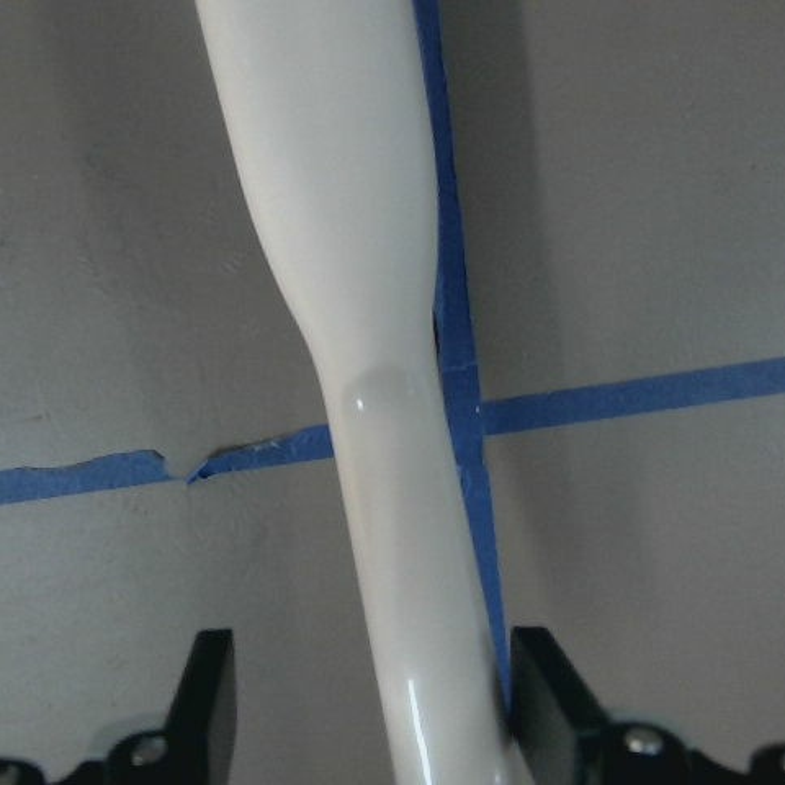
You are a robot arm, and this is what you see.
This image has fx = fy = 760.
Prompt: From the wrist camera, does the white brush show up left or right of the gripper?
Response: Should be left.

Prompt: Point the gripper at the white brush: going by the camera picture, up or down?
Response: Up, as the camera sees it.

